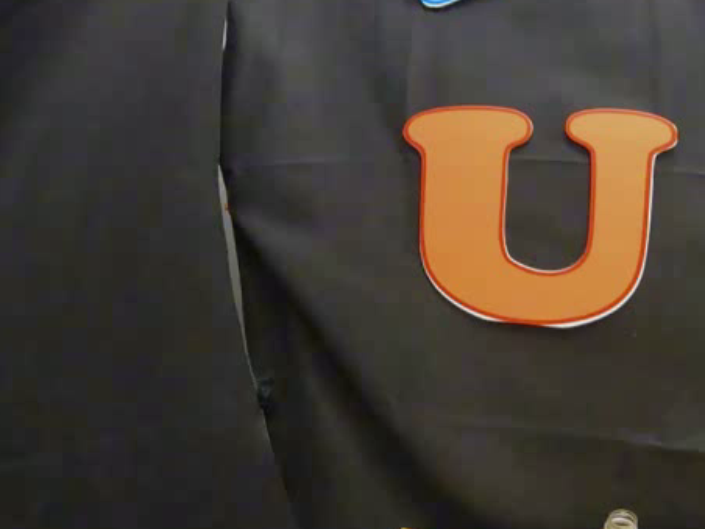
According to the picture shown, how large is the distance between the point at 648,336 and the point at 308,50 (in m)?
0.612

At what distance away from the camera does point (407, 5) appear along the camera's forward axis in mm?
593

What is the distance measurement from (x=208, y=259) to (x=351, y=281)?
0.196m

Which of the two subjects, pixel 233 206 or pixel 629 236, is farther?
pixel 233 206

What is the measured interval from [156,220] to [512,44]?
488mm

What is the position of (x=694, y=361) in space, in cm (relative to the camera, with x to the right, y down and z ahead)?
(37.5, 10.8, 44.5)

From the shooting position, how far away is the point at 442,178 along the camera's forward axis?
58.6 centimetres

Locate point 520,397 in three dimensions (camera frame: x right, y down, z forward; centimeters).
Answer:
(19.9, 17.8, 54.8)

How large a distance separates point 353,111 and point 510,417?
1.601 feet

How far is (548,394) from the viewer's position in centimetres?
53.2

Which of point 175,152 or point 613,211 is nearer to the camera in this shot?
point 613,211

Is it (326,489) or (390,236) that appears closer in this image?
(390,236)

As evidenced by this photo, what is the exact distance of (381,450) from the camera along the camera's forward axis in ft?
2.164

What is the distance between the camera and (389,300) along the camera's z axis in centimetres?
62.7

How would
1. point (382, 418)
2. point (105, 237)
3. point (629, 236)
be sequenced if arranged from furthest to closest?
point (382, 418) → point (105, 237) → point (629, 236)

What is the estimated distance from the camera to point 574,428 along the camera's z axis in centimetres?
51.5

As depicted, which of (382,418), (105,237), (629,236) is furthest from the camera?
(382,418)

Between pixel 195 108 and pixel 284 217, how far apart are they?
0.728 feet

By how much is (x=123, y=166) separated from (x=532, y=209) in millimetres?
498

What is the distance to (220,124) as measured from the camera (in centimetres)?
68.2

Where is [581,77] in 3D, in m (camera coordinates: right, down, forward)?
(0.237, -0.259, 0.495)

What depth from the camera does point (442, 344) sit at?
59.8cm

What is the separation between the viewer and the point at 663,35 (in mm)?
438
